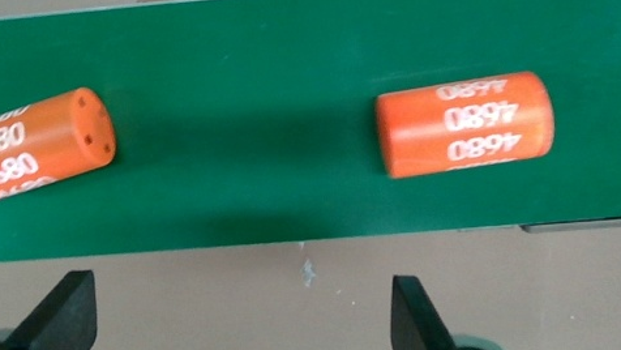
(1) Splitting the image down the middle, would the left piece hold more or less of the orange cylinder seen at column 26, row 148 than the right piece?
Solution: more
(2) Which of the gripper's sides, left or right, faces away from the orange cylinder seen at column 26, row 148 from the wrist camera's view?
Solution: right
